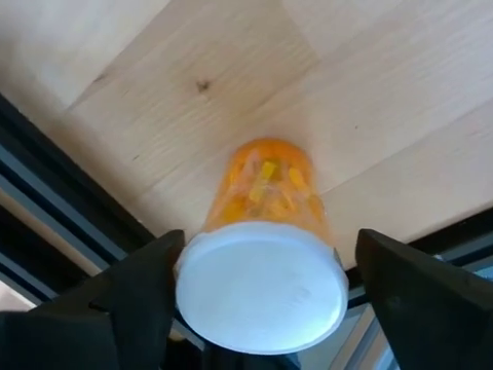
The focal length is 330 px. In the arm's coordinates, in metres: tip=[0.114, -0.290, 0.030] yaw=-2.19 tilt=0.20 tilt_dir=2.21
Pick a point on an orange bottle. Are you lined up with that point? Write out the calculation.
Orange bottle: pixel (263, 200)
Spot straight below the gripper: (265, 246)
Offset right in the picture ~ -0.002 m
Offset up in the picture ~ 0.023 m
Picture right, in the arm's axes = (cos(yaw), sin(yaw)) = (cos(-2.19), sin(-2.19)) = (-0.580, -0.814)
Picture up, in the arm's axes = (-sin(yaw), cos(yaw)) = (0.814, -0.580)
Move = offset right * picture right + offset up * picture up = -0.002 * (-0.580, -0.814) + 0.023 * (0.814, -0.580) = (0.020, -0.012) m
New position = tip + move = (0.114, -0.290) + (0.020, -0.012) = (0.134, -0.302) m
Distance to move = sqrt(0.020**2 + (-0.012)**2) = 0.023 m
Lined up (within 0.02 m)? 0.023 >= 0.02, so no
